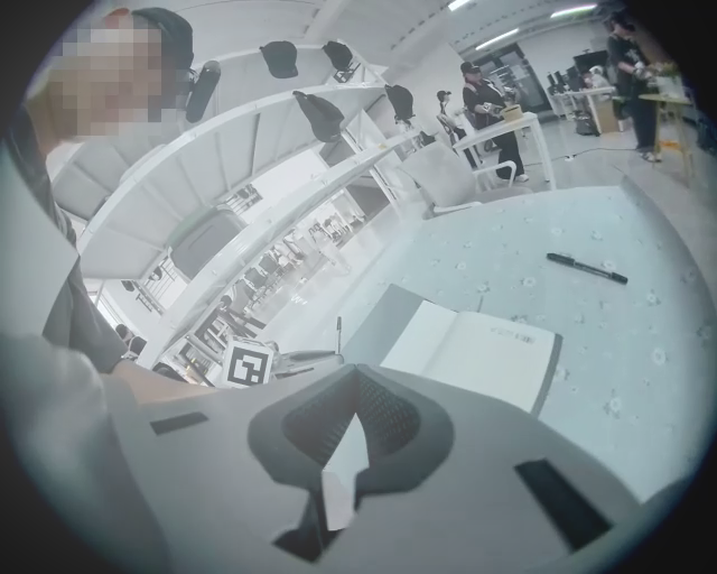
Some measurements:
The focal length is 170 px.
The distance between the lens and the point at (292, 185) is 376.2 centimetres.
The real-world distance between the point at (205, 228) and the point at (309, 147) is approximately 110.0 centimetres.
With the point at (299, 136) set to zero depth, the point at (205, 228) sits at -43.2 centimetres.
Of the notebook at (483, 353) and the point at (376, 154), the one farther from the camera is the point at (376, 154).
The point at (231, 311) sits 144.1 centimetres from the camera.
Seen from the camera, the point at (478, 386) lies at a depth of 16.1 centimetres.
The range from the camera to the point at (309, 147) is 110.2 centimetres.
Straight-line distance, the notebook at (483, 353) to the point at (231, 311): 192.7 centimetres.
